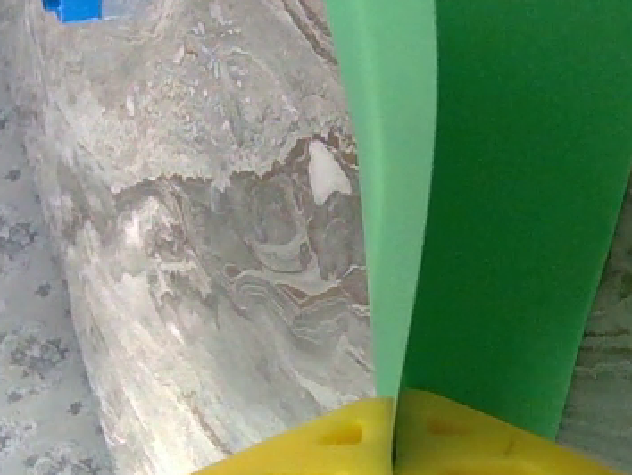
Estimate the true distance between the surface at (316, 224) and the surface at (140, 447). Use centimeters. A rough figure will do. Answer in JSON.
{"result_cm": 38}

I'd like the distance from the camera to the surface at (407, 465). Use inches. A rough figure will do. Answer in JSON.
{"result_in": 3}

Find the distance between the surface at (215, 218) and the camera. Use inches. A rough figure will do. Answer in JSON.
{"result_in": 11}

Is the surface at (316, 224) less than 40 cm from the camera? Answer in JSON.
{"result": true}

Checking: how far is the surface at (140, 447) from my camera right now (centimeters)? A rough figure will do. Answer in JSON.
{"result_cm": 53}

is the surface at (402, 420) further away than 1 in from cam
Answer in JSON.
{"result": true}

